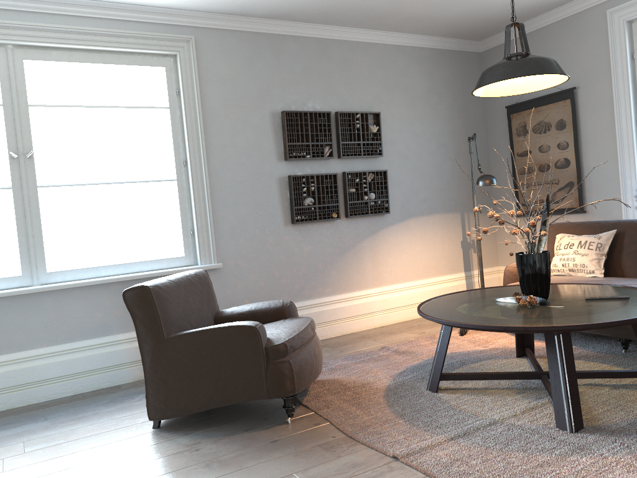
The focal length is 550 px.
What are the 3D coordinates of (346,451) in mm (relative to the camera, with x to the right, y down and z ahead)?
(127, 972, 2483)

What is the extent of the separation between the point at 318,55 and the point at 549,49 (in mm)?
2186

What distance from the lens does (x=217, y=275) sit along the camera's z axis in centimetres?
440

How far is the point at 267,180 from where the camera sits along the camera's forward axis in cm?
463

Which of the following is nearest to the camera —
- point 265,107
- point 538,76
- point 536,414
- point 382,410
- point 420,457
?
point 420,457

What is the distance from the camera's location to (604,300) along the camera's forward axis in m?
2.89

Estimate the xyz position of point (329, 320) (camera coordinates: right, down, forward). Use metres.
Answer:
(0.10, 0.74, 4.85)

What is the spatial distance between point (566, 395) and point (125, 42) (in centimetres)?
367

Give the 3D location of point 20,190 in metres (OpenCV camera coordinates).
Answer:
(-2.03, -0.30, 3.75)

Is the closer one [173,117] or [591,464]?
[591,464]

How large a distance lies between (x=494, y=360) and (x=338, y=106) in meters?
2.60

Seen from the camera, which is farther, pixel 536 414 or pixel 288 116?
pixel 288 116

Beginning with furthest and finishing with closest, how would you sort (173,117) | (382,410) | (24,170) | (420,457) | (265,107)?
1. (265,107)
2. (173,117)
3. (24,170)
4. (382,410)
5. (420,457)

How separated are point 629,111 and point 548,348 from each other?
2.94m

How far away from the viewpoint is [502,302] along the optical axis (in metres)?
3.09

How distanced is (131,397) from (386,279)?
254cm

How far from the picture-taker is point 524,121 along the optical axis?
214 inches

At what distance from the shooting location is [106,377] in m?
3.93

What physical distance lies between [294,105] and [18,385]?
298 cm

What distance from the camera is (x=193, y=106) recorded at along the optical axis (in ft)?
14.1

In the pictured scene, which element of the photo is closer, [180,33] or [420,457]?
[420,457]

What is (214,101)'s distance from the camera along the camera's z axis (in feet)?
14.5

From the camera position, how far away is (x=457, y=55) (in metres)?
5.72
